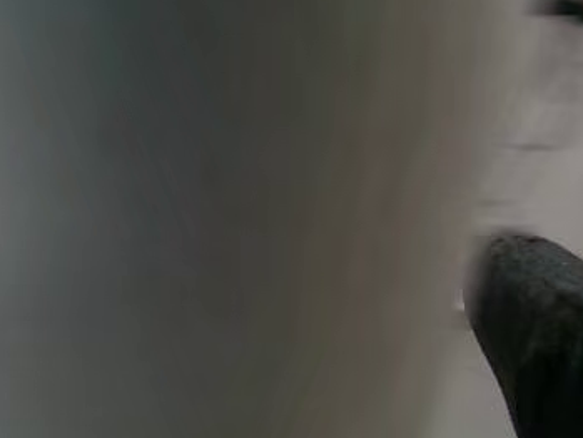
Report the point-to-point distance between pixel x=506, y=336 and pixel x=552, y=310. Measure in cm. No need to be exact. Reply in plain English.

Approximately 1 cm.

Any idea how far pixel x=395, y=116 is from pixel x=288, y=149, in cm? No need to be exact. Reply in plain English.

roughly 1 cm

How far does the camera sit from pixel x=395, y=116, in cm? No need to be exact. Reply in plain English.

6 cm.

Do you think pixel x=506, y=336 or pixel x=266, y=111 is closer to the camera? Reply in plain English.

Pixel x=266, y=111 is the nearer one.

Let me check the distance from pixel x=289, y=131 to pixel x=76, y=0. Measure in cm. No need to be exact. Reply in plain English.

The distance is about 2 cm.

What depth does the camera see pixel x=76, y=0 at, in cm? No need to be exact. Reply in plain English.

4 cm or so.

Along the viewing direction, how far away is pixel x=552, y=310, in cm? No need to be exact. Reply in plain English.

Approximately 8 cm.

